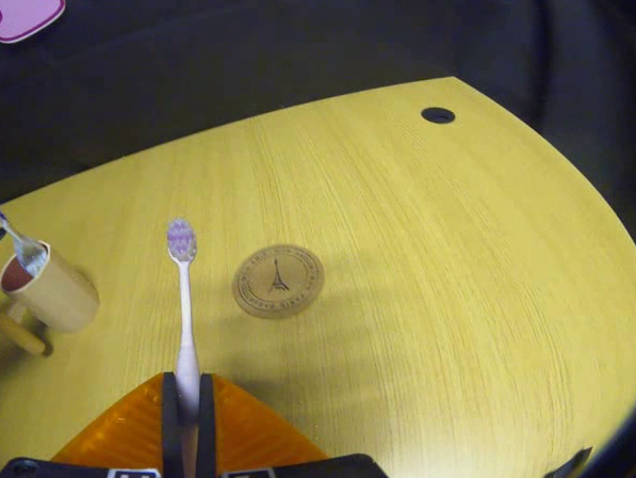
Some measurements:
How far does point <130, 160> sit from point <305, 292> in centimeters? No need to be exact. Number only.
45
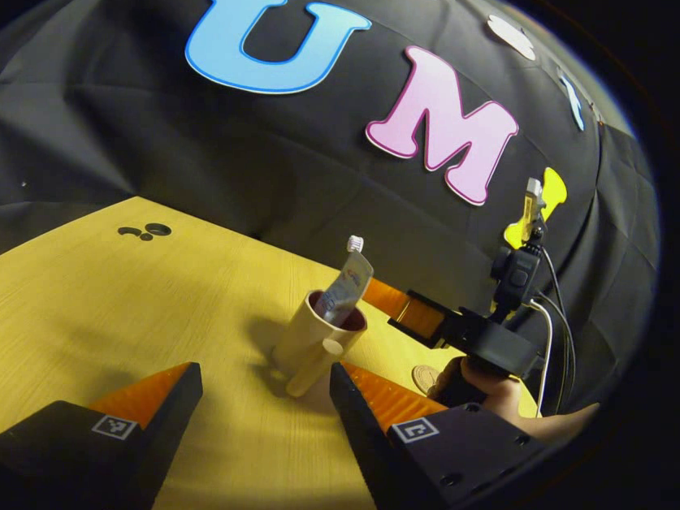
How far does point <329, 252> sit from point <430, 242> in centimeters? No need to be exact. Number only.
25
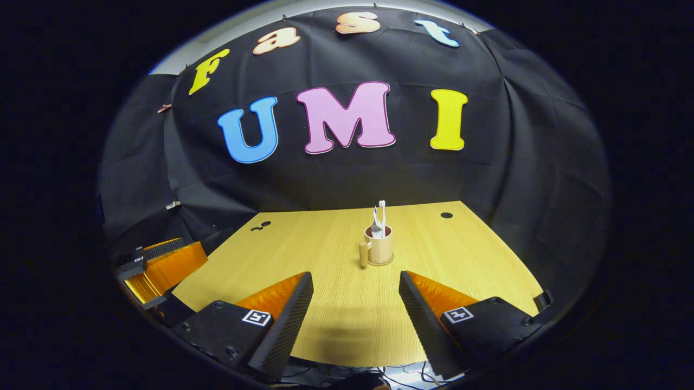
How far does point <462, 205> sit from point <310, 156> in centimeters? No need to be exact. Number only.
72
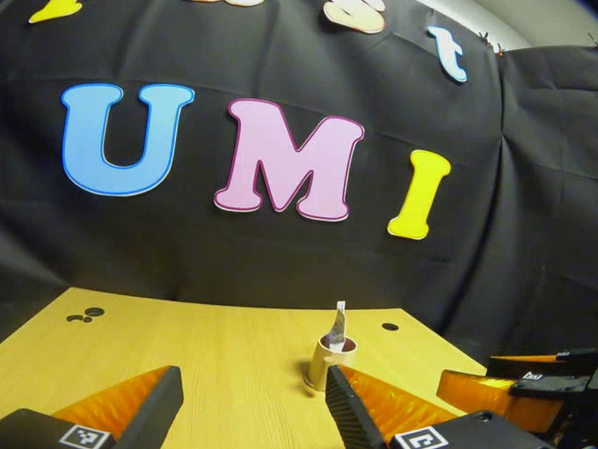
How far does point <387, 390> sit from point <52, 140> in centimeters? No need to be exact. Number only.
80
